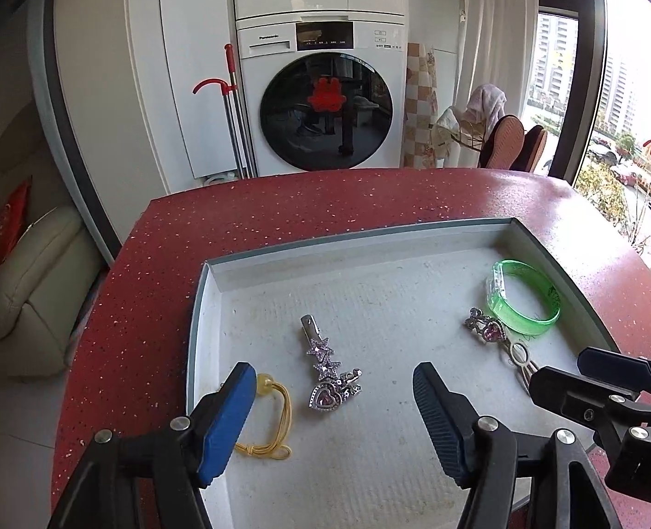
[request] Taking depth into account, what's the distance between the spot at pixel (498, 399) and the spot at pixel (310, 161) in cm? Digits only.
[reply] 108.4
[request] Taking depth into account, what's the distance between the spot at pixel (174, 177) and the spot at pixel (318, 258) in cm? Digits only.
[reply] 84.1
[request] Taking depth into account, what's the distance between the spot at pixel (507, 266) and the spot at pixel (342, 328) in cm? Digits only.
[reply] 16.1
